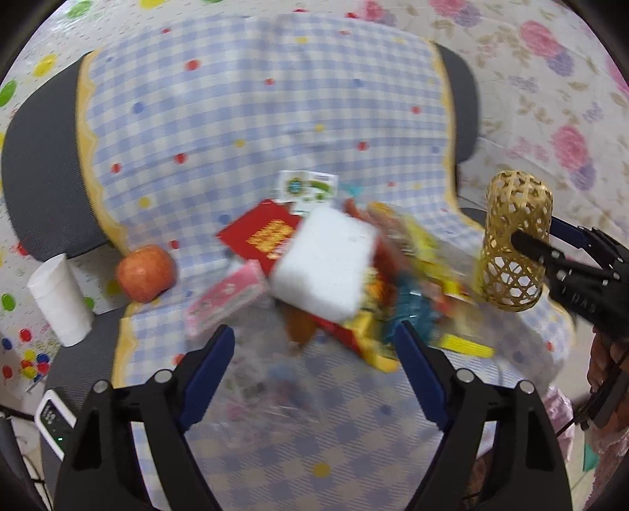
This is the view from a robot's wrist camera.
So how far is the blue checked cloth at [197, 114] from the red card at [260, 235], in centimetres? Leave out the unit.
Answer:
15.8
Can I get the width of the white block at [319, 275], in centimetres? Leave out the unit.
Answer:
6.4
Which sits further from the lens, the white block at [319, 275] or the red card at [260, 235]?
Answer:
red card
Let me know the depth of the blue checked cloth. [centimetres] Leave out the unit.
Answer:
20.5
